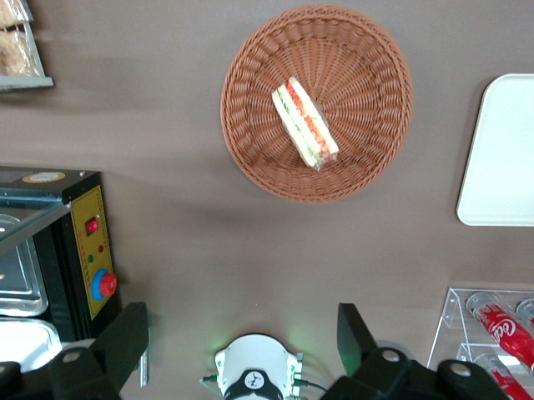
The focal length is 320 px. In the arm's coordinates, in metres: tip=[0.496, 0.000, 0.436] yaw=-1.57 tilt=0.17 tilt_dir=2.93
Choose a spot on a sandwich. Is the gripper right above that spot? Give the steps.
Sandwich: pixel (304, 122)
Spot straight below the gripper: (269, 155)
Offset right in the picture ≈ 0.054 m
Offset up in the picture ≈ 0.061 m
Picture right, in the arm's axes = (cos(yaw), sin(yaw)) = (cos(-1.57), sin(-1.57)) = (0.001, -1.000)
Picture up, in the arm's axes = (-sin(yaw), cos(yaw)) = (1.000, 0.001)
Move = offset right × picture right + offset up × picture up = 0.054 × (0.001, -1.000) + 0.061 × (1.000, 0.001) = (0.061, -0.054) m
New position = tip + move = (0.496, 0.000) + (0.061, -0.054) = (0.557, -0.054) m
Distance to move = √(0.061² + (-0.054)²) = 0.081 m
Lined up (within 0.02 m)? 0.081 ≥ 0.02, so no
